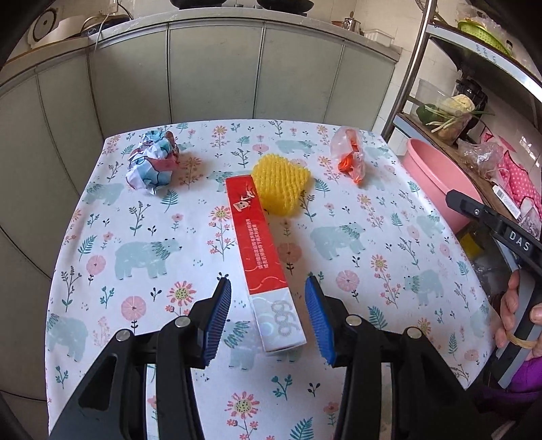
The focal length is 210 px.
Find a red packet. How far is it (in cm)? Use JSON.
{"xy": [277, 320], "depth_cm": 10.6}
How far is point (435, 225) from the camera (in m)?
0.241
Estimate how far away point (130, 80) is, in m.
0.566
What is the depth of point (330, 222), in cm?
21.4
